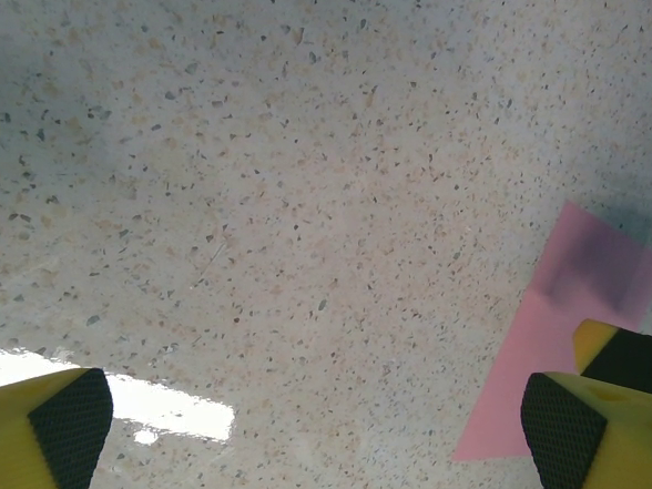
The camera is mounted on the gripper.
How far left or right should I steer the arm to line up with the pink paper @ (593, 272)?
right by 205 millimeters
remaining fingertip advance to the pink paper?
204 millimeters
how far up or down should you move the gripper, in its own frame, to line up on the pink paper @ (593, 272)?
down by 97 millimeters
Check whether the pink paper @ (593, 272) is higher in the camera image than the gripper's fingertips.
yes
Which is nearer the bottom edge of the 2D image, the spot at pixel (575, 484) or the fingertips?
the spot at pixel (575, 484)
